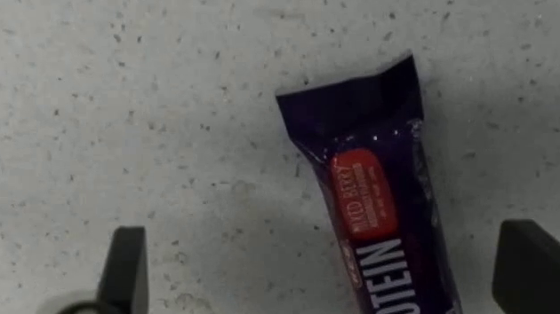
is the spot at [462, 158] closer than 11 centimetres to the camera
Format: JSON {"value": false}
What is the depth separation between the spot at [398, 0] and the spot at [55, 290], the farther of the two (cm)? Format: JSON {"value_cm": 4.0}
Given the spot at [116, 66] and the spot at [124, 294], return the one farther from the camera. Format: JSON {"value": "spot at [116, 66]"}
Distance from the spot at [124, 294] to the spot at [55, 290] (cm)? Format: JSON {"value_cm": 16.6}
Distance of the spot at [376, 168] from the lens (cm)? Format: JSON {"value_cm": 23.6}
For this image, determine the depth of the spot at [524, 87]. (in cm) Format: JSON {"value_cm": 24.2}
